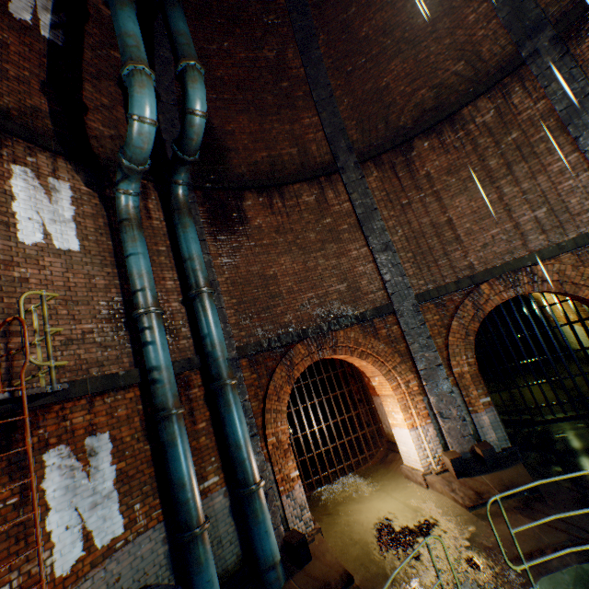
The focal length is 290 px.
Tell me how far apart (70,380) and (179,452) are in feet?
7.14

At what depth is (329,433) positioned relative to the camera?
15461 mm

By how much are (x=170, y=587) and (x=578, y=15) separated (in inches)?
565

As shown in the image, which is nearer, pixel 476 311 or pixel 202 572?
pixel 202 572

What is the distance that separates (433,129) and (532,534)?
33.5 feet

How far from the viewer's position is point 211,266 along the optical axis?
7691 millimetres

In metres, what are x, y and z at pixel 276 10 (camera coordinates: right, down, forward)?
(-0.57, -9.02, 9.35)

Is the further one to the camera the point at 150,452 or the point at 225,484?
the point at 225,484

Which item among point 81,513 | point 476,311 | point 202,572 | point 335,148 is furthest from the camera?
point 335,148

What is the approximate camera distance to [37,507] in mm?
2990

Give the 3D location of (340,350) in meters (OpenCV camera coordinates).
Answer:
(1.32, 1.61, 8.51)

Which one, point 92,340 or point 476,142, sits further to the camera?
point 476,142

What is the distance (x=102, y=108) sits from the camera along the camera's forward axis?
732 cm

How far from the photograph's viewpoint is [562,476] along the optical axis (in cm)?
461

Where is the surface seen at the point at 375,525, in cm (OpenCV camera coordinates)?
(199, 571, 729)

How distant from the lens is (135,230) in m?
6.26

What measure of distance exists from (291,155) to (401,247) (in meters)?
4.78

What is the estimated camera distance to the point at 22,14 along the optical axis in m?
6.13

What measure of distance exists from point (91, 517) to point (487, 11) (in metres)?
14.4

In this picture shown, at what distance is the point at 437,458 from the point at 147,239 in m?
9.31

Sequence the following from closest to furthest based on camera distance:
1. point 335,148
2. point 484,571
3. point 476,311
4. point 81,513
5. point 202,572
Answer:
point 81,513 → point 202,572 → point 484,571 → point 476,311 → point 335,148

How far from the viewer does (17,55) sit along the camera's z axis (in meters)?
5.97

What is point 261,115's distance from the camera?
989 cm
